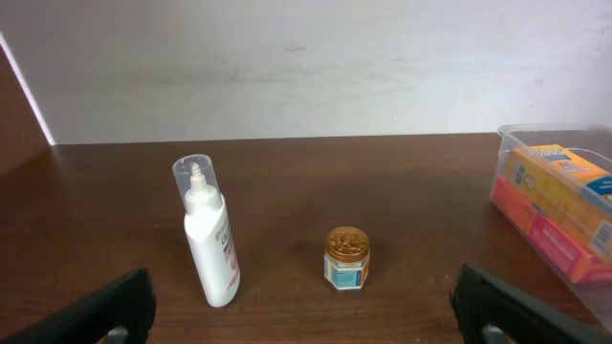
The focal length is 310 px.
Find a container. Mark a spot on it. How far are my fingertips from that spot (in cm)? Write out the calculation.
Where the fingertips would meet: at (303, 282), depth ≈ 9.5 cm
Container: at (347, 247), depth ≈ 28.1 cm
Ahead = object depth − fingertip depth = 28.1 − 9.5 = 18.6 cm
Right of the fingertips ≈ 3.8 cm
Down from the fingertips ≈ 3.4 cm
Straight-line distance = √(ahead² + right² + down²) = √(18.6² + 3.8² + 3.4²) = 19.3 cm
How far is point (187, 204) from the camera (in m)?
0.244
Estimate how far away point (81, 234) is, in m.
0.395
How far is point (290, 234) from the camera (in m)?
0.378
